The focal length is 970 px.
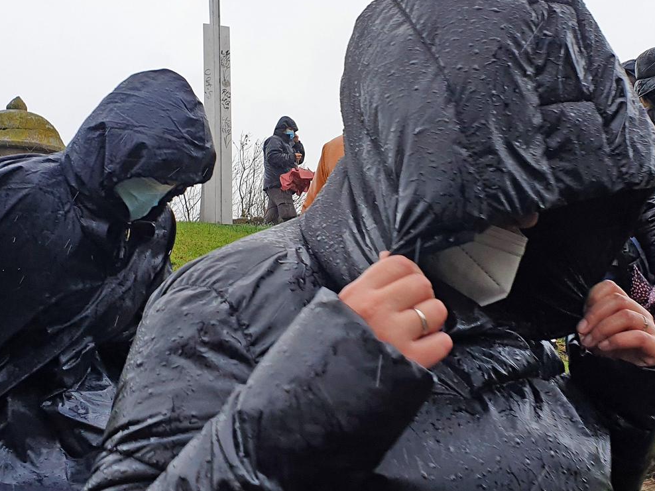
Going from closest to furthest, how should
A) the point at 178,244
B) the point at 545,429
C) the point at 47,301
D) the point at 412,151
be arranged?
1. the point at 412,151
2. the point at 545,429
3. the point at 47,301
4. the point at 178,244

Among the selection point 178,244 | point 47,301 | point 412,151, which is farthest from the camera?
point 178,244

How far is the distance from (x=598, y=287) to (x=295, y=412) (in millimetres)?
623

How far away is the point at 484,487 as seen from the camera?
120cm

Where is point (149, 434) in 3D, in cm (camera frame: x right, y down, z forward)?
(-21, 23, 119)

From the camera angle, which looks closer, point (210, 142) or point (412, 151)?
point (412, 151)

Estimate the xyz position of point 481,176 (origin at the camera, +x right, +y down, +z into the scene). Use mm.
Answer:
(172, -78, 1084)

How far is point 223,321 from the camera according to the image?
125 centimetres

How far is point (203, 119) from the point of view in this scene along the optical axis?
3.61 metres

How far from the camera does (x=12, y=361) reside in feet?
10.6

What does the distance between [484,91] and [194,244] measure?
11.5 meters

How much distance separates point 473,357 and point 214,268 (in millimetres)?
364

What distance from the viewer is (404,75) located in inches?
45.2

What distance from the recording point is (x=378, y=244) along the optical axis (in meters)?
1.20

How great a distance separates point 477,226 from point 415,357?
0.17 meters

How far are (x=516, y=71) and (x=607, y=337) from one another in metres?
0.46

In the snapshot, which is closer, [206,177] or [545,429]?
[545,429]

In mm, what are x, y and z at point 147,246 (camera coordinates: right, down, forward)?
(-671, 2, 3650)

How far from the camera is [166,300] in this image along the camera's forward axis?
1311 millimetres

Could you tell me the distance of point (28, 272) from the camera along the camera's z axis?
3222 millimetres

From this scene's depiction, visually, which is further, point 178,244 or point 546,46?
point 178,244

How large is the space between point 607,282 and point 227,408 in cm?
66

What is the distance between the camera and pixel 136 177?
334 centimetres
